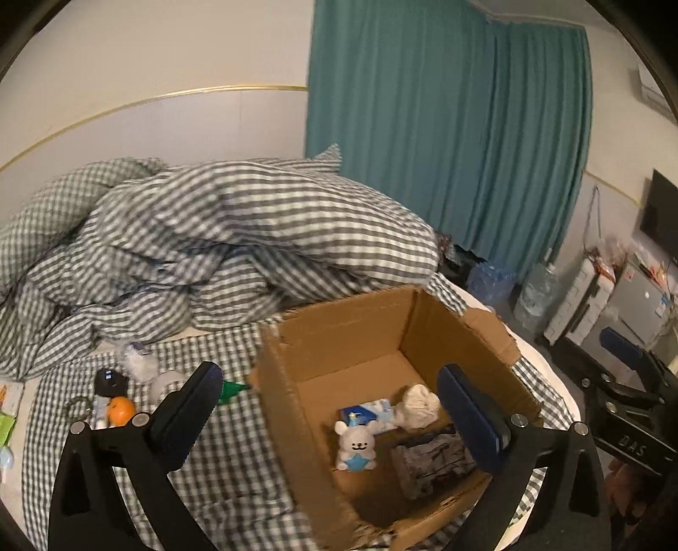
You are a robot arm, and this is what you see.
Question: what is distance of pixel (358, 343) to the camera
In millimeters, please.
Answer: 418 mm

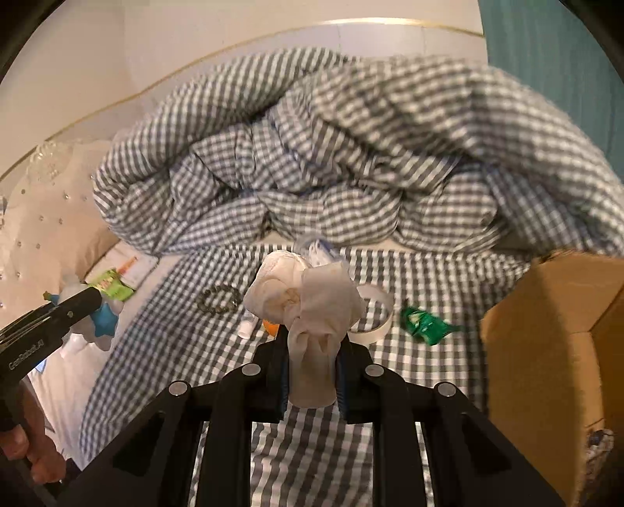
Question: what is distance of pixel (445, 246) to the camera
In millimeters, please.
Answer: 356 mm

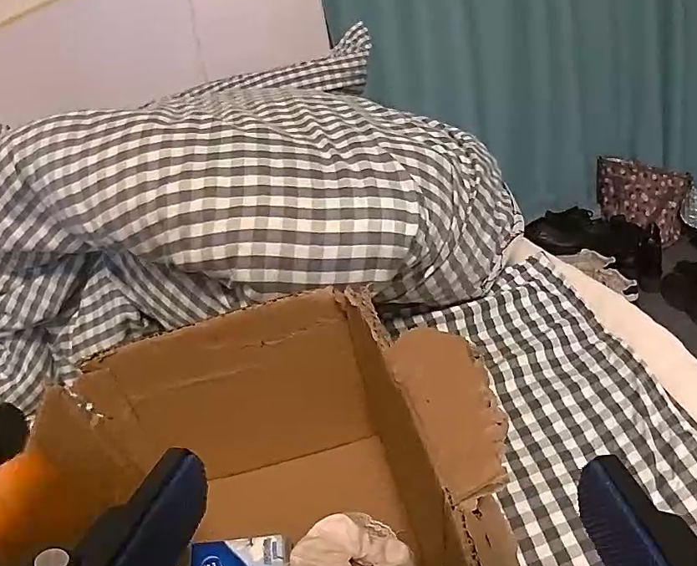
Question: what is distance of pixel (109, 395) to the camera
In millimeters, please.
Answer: 365 mm

